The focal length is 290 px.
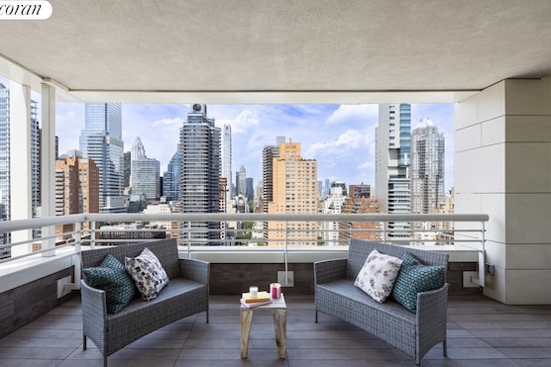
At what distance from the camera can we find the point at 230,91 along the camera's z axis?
3576mm

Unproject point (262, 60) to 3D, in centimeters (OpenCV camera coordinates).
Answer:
(-13, -116, 283)

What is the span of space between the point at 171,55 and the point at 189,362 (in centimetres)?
257

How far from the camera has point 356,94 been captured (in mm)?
3693

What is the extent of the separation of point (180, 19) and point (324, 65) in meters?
1.42

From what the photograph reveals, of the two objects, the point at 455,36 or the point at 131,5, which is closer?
the point at 131,5

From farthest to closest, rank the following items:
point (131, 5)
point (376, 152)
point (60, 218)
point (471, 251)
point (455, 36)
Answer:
point (376, 152) → point (471, 251) → point (60, 218) → point (455, 36) → point (131, 5)

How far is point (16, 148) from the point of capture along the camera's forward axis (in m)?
3.14

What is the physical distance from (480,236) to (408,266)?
1.97 m

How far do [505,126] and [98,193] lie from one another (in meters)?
4.94

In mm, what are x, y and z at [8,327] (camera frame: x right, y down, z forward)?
(-2318, 1255, 2409)

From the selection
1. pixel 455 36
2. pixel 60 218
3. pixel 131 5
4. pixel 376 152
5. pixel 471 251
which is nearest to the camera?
pixel 131 5

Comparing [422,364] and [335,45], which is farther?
[335,45]

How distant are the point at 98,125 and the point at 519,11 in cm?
457

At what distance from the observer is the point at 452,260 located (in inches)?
144

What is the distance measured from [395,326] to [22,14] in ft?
11.2

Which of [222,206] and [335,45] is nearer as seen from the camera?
[335,45]

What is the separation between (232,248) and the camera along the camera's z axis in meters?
3.68

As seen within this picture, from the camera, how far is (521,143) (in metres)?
3.42

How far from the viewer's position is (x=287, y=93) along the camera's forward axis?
142 inches

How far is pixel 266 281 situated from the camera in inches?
139

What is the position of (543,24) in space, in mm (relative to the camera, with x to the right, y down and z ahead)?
(1972, -1174, 2312)

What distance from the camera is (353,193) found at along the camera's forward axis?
390cm
